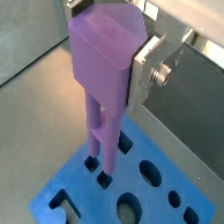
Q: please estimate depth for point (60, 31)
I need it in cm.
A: 52.8 cm
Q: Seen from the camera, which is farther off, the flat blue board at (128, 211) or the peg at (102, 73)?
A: the flat blue board
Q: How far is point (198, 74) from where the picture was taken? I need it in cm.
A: 32.9 cm
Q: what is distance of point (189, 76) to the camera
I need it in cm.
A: 34.2 cm
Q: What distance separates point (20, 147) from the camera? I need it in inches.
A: 14.7 in
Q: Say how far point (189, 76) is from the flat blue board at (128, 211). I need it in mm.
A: 220 mm
